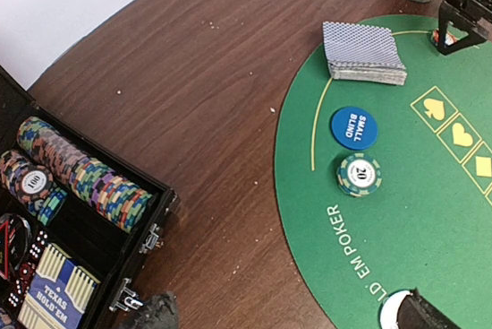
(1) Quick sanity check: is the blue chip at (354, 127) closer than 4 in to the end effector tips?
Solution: no
